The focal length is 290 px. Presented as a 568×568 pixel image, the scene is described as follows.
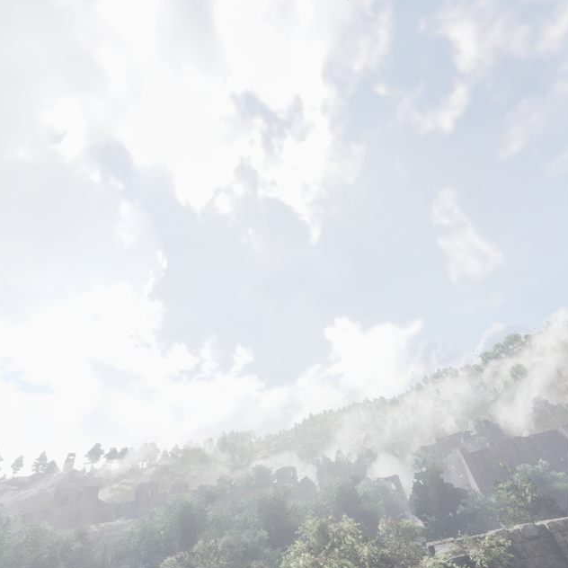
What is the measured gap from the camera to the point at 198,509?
1258 inches

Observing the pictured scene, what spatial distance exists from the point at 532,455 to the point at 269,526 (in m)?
46.0

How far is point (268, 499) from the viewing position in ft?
130

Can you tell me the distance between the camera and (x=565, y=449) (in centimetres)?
5490

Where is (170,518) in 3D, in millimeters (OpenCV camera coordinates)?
(-12243, 25062, 31039)

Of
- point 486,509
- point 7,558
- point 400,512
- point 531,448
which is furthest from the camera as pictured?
point 400,512

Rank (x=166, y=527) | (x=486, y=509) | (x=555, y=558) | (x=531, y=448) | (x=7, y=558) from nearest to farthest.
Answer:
1. (x=555, y=558)
2. (x=7, y=558)
3. (x=166, y=527)
4. (x=486, y=509)
5. (x=531, y=448)

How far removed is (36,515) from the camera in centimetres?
7989

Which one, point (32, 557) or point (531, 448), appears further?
point (531, 448)

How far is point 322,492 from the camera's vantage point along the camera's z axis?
135ft

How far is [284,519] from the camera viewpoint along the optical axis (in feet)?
123

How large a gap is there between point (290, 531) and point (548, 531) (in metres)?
33.7

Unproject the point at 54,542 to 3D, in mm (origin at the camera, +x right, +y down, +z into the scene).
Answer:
(-20181, 22582, 25332)

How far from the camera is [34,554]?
23361 millimetres

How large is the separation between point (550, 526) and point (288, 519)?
34114 mm

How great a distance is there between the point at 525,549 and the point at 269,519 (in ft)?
114

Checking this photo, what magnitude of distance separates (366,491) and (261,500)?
48.4 feet

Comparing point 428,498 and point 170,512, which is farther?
point 170,512

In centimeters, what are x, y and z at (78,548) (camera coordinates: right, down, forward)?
(-2019, 2588, 2834)

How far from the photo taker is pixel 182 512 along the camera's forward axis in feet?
103

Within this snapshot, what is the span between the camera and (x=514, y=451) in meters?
50.5

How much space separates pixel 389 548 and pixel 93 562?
34.3 metres

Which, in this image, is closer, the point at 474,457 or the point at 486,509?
the point at 486,509
